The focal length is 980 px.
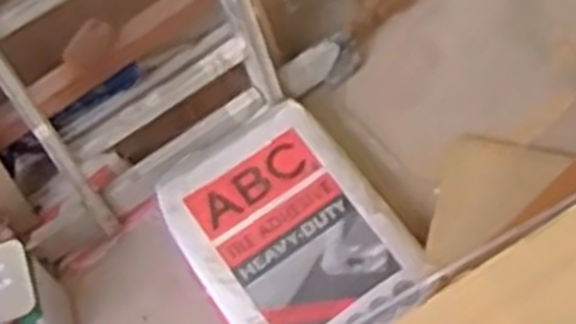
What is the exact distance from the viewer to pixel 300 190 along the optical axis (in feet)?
4.775

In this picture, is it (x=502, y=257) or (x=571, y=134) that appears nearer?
(x=502, y=257)

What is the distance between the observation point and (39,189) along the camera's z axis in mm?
1582

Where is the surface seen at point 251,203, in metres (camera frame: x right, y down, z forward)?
(-0.053, 0.062, 1.463)

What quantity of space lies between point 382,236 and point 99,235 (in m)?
0.434

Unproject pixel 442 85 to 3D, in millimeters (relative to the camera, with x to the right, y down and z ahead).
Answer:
(260, -128, 1630)

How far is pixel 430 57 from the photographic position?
165.6cm

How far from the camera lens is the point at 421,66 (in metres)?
1.649

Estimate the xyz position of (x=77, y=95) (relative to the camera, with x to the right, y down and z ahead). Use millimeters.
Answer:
(-315, -99, 1503)

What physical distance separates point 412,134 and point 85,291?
56.9 cm

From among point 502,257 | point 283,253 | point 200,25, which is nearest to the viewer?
point 502,257

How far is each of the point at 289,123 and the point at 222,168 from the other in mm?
123

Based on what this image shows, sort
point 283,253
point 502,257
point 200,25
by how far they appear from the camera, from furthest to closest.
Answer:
point 200,25 > point 283,253 > point 502,257

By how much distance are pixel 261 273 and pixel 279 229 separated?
0.229ft

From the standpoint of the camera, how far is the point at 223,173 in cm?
147.9

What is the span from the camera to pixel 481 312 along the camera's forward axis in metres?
1.237

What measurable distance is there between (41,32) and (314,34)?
467 millimetres

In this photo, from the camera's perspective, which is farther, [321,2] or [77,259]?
[321,2]

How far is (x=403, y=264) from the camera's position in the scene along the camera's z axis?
1.394 meters

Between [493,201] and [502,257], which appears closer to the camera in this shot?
[502,257]

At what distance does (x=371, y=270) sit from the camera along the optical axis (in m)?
1.400

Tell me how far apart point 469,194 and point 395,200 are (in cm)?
11.5

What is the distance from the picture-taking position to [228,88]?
1.587 metres
